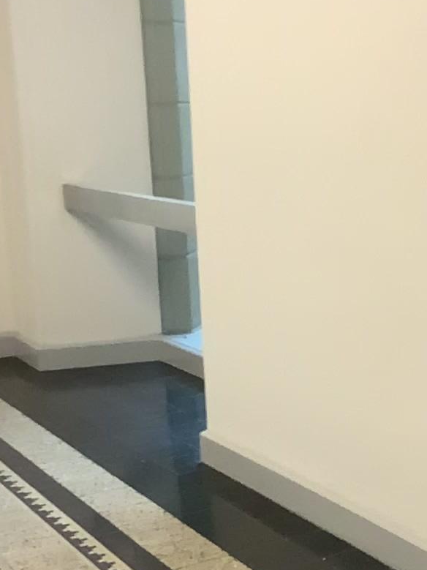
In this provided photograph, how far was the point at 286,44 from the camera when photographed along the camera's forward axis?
12.0 feet

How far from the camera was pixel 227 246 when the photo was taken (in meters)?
4.15

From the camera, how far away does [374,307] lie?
337cm

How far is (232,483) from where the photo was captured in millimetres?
4222

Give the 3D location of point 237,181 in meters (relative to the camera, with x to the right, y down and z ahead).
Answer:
(0.08, -0.35, 4.02)

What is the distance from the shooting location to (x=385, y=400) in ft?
11.1

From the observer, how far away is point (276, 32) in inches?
146

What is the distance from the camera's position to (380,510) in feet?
11.3

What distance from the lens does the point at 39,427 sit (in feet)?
16.3

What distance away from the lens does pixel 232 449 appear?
427 centimetres
